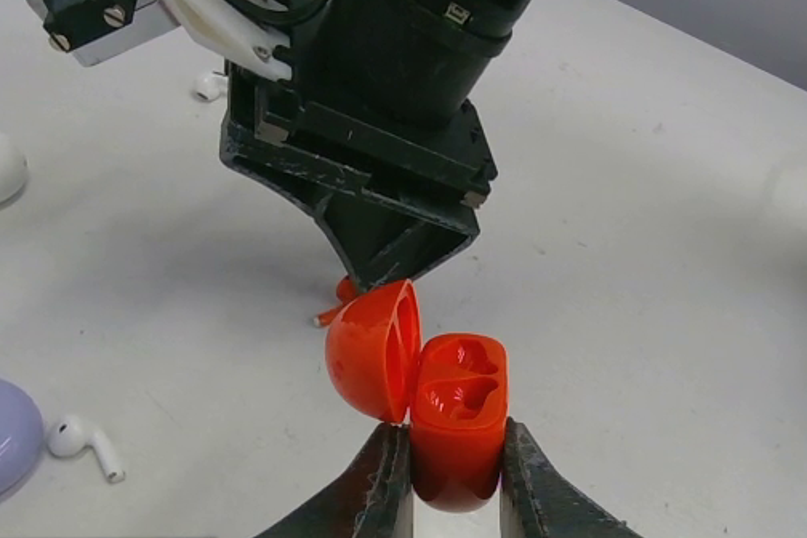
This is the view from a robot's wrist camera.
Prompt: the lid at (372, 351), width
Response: A grasp on the lid at (372, 351) requires a jaw opening of about 2.2 cm.

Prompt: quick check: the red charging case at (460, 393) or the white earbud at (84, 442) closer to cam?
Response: Weighing the red charging case at (460, 393) against the white earbud at (84, 442) for camera distance, the nearer is the red charging case.

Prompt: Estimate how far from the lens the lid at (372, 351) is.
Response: Seen from the camera, the lid at (372, 351) lies at a depth of 12.8 cm.

